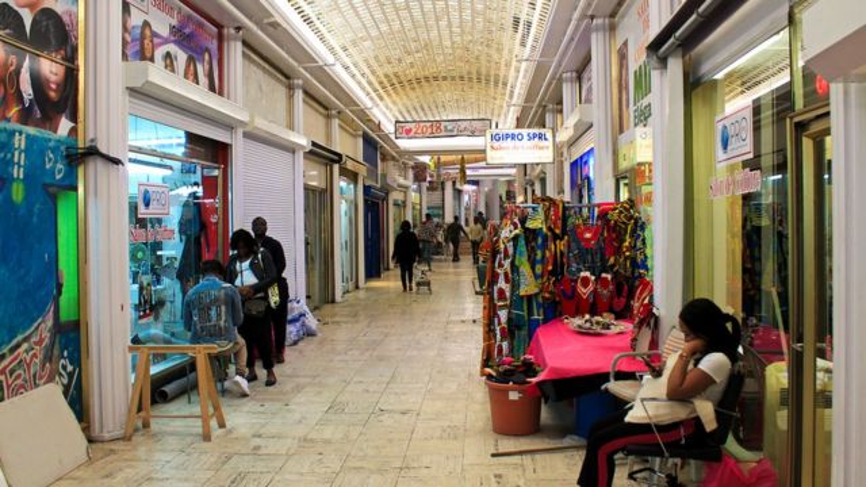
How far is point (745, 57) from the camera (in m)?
3.490
